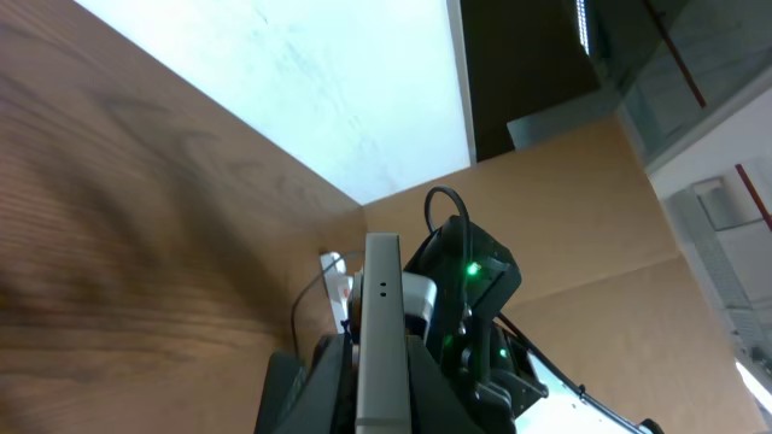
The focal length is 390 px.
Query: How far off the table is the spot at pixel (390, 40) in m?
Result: roughly 0.272 m
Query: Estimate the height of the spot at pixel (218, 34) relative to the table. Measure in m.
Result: roughly 0.083 m
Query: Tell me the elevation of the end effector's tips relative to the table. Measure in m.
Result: roughly 0.256 m
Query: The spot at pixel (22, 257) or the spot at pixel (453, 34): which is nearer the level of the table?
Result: the spot at pixel (22, 257)
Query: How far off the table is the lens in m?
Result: roughly 0.284 m
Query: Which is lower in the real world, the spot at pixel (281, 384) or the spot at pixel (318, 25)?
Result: the spot at pixel (281, 384)
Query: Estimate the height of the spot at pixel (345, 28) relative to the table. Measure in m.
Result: roughly 0.222 m
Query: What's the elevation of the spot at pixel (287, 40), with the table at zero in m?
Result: roughly 0.149 m
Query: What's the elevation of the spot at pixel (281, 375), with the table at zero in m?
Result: roughly 0.167 m
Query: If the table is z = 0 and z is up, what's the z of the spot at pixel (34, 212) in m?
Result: roughly 0.000 m
